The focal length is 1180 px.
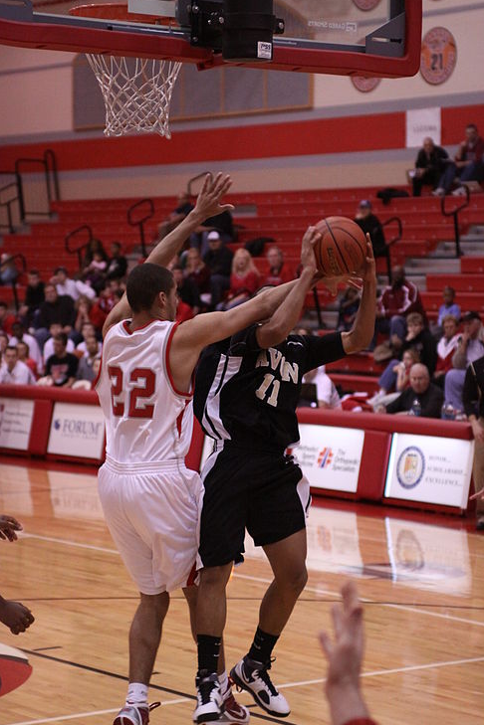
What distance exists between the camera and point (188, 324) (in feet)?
16.3

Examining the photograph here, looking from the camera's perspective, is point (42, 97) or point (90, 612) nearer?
point (90, 612)

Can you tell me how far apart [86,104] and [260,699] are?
22.3 m

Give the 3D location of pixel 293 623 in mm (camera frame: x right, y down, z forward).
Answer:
(325, 1651, 7445)

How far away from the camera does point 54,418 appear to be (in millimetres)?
15431

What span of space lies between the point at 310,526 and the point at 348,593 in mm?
8847

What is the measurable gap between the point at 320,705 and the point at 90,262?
53.0 feet

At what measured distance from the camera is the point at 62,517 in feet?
37.0

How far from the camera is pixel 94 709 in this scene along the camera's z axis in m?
5.58

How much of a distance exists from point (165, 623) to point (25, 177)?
69.8 feet

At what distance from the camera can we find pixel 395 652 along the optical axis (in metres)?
6.76

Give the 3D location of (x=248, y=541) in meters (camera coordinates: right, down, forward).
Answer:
(0.06, 1.59, 10.42)

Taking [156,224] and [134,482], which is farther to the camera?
[156,224]

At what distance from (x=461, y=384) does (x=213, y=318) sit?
8.31 meters

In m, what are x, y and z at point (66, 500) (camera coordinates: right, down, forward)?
(-1.83, 1.44, 12.25)

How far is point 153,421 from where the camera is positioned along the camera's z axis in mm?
4995

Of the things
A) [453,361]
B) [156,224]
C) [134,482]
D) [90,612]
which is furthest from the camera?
[156,224]

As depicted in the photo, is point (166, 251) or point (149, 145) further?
point (149, 145)

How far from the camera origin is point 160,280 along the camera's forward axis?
199 inches

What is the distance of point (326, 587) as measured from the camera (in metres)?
8.47

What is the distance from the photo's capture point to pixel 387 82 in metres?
21.3

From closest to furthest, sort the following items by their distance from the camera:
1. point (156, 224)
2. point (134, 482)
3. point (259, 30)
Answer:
point (134, 482) → point (259, 30) → point (156, 224)

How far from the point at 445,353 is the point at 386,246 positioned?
3.34m
